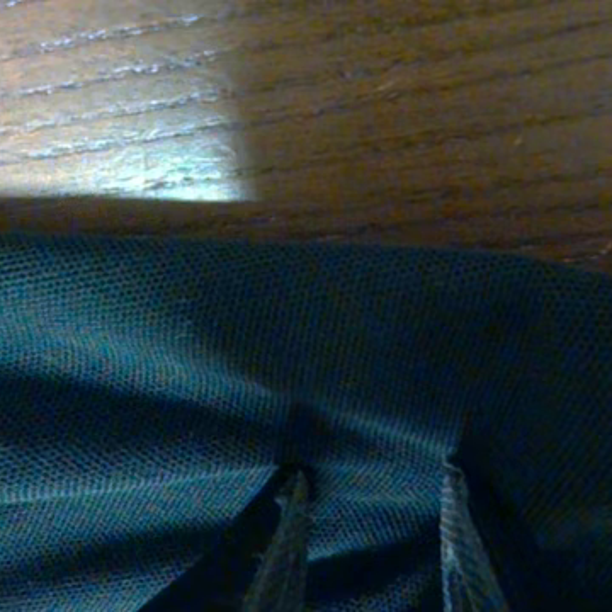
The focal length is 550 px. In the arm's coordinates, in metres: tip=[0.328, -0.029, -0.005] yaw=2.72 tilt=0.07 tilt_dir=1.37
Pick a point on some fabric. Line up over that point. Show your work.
Fabric: at (92, 381)
Spot straight below the gripper: (374, 506)
Offset right in the picture: about -0.044 m
Offset up in the picture: about 0.024 m
Picture right, in the arm's axes = (cos(yaw), sin(yaw)) = (cos(2.72), sin(2.72)) = (-0.912, 0.409)
Picture up, in the arm's axes = (-sin(yaw), cos(yaw)) = (-0.409, -0.912)
Move = offset right * picture right + offset up * picture up = -0.044 * (-0.912, 0.409) + 0.024 * (-0.409, -0.912) = (0.030, -0.040) m
Goal = tip + move = (0.328, -0.029) + (0.030, -0.040) = (0.358, -0.069) m
Distance to move = sqrt(0.030^2 + (-0.040)^2) = 0.050 m
Lined up before moving (within 0.02 m)? 0.050 >= 0.02, so no
